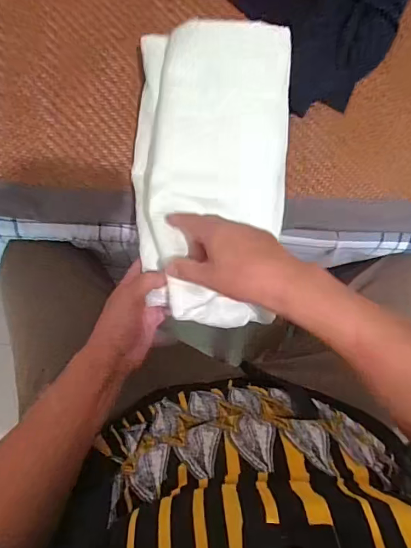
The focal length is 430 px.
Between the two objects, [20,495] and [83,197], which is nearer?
[20,495]

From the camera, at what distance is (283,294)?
0.337 meters

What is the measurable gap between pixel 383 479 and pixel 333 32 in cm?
52.5

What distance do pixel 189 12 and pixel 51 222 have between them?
35.0cm

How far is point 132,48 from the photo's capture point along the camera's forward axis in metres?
0.556

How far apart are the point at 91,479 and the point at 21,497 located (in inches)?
2.71

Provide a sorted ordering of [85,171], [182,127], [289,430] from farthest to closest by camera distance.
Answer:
[85,171]
[182,127]
[289,430]

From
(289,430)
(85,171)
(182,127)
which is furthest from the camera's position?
(85,171)

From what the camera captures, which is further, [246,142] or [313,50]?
[313,50]

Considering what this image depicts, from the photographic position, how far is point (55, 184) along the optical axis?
0.523m

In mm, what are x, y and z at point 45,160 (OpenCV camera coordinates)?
(-196, -139, 523)

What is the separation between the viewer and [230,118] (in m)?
0.479

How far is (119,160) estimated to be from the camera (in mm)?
537

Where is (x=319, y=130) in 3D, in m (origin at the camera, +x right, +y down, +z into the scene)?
(0.149, -0.188, 0.562)

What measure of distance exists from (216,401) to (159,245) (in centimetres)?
16.8

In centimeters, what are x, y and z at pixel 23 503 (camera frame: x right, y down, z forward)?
(-13.5, 17.1, 31.8)

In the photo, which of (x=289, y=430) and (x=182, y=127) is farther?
(x=182, y=127)

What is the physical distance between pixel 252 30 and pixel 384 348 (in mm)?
378

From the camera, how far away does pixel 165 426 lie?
15.27 inches

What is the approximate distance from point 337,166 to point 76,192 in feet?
1.106

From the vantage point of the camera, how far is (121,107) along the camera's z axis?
0.547 meters

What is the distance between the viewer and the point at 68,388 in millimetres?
376

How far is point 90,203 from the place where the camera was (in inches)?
21.14
